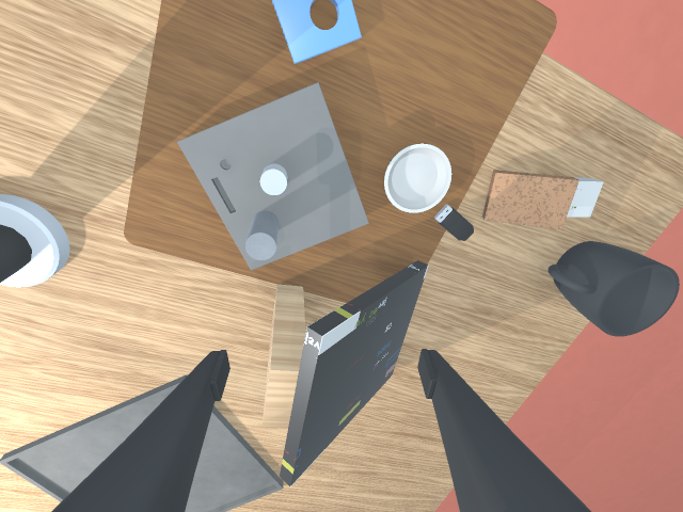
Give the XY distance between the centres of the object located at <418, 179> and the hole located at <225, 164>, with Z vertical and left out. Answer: 186 mm.
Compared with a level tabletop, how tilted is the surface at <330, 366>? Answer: 47 deg.
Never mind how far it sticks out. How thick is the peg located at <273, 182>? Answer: 23 mm.
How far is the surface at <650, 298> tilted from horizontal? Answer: 89 deg.
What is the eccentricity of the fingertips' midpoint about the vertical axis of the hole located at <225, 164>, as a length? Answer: 77 mm.
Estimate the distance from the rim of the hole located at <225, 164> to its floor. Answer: 3 mm.
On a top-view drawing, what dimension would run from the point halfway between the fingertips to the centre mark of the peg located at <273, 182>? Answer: 34 mm.
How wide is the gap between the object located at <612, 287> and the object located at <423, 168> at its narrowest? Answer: 160 mm.
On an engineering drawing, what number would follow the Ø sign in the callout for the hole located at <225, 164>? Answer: 10 mm.
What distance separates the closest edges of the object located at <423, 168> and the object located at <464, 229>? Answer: 15 mm.
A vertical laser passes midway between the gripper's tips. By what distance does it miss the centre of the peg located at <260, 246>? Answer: 47 mm.
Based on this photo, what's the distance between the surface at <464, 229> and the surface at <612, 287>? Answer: 158 mm.
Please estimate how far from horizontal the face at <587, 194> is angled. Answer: 0 deg.
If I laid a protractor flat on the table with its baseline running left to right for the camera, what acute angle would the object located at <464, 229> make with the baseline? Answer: 39 deg.
